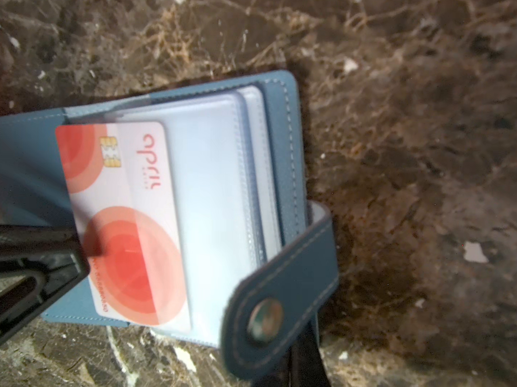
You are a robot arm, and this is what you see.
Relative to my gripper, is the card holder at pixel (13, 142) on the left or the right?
left
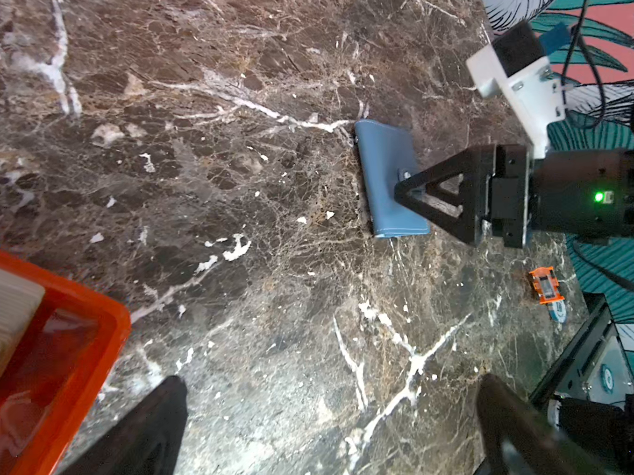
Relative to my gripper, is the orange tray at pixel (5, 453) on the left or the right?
left
